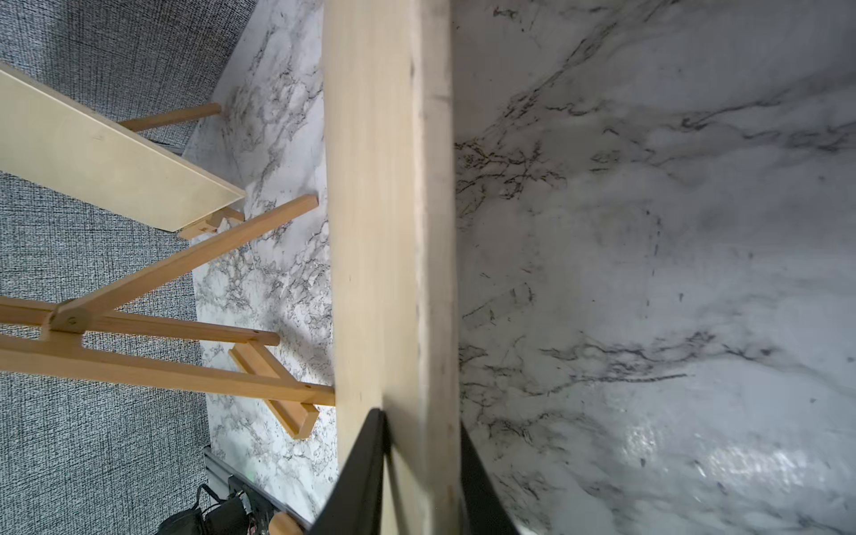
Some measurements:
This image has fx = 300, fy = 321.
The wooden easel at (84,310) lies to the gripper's left.
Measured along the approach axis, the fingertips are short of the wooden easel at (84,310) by 10.6 cm.
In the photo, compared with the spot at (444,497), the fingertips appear higher.
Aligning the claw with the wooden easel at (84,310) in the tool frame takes 23.2 cm left and 3.5 cm down.
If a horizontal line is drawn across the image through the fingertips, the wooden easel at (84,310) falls above it.
